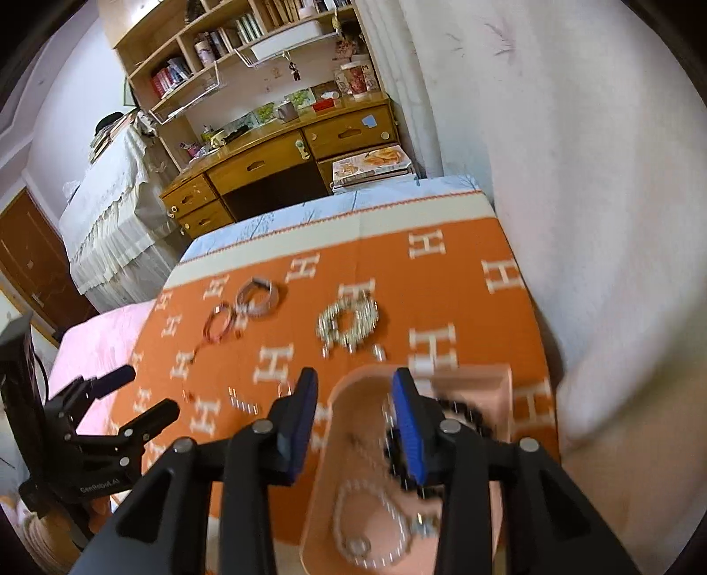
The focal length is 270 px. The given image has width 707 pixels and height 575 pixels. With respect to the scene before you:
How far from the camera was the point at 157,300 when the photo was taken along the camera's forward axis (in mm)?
483

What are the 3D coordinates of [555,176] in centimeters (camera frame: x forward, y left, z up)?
(14.7, -15.3, 9.8)

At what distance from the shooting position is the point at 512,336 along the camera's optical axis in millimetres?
225

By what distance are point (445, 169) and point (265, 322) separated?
1.565 feet

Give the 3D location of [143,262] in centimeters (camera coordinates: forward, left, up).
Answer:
(124.5, 127.1, 25.7)

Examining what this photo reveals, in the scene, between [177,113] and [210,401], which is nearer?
[210,401]

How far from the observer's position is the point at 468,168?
43.4 centimetres

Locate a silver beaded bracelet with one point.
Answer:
(349,326)

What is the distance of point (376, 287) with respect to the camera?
0.313 m

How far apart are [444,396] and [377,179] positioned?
0.705 meters

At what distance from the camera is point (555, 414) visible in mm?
171

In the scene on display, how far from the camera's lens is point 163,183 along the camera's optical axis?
1.116 metres

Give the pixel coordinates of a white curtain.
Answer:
(596, 220)

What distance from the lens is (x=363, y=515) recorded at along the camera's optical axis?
6.58 inches

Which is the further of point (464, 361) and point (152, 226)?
point (152, 226)

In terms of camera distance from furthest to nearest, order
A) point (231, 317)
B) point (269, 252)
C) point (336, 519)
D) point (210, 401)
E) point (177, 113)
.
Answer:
point (177, 113), point (269, 252), point (231, 317), point (210, 401), point (336, 519)

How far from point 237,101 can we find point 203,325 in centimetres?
146.8

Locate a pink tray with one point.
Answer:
(495, 388)

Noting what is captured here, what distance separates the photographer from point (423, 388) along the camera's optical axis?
201mm

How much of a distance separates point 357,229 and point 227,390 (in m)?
0.286
